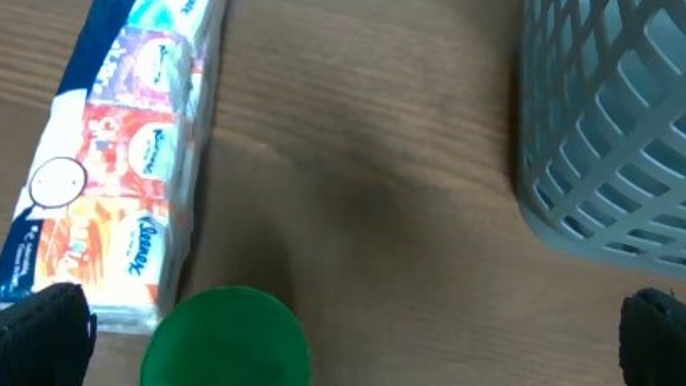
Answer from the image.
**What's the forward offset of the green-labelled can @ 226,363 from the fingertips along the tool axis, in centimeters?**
7.7

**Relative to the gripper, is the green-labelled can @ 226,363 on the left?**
Yep.

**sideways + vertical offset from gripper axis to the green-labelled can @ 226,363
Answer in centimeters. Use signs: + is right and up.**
(-5.1, -10.4)

